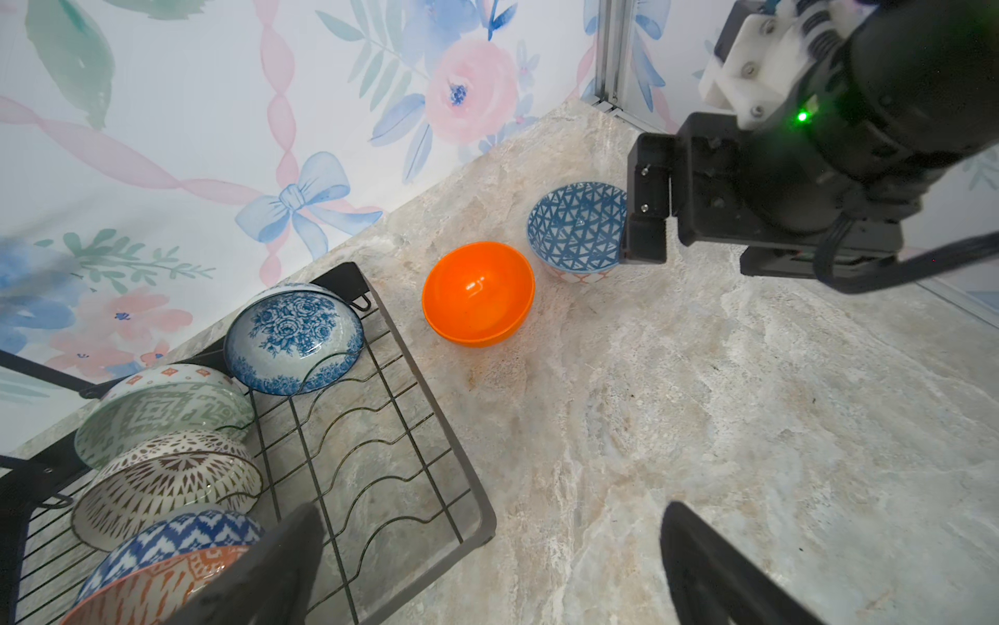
**Question:** Looking at the image, are the gripper's fingertips to the left or to the right of the blue-and-white floral bowl at <296, 335>?
**Answer:** right

**Question:** Does the dish rack at <355, 448> have to be shifted right or left in the frame to come in line with the gripper?
**Answer:** right

**Question:** Direction check: does moving the plain orange bowl at <480, 283> to the blue-and-white floral bowl at <296, 335> mean going left or right in the image?
**Answer:** left

**Question:** Measured from the dish rack at <355, 448>, is the plain orange bowl at <480, 283> up or down in the camera frame?
**Answer:** up

